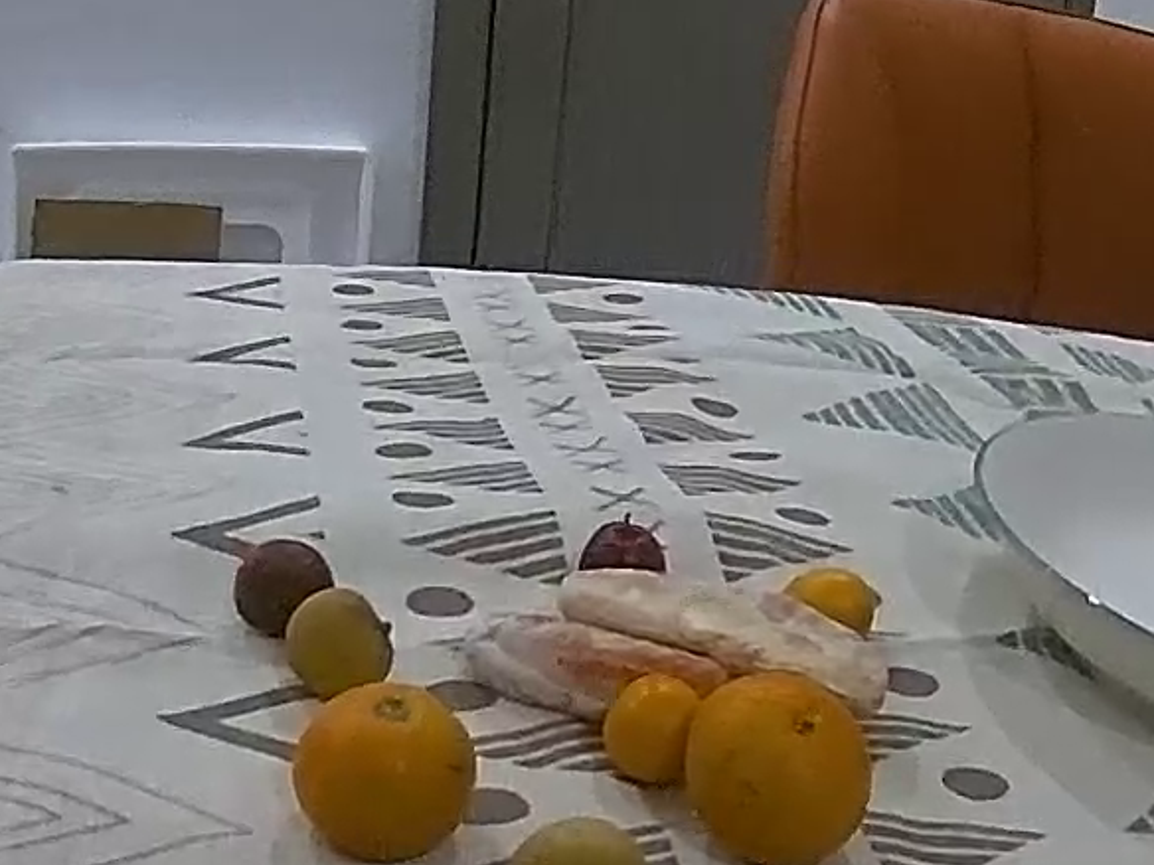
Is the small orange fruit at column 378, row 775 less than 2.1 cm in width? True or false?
False
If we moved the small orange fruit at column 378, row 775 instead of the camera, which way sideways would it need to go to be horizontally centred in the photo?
Right
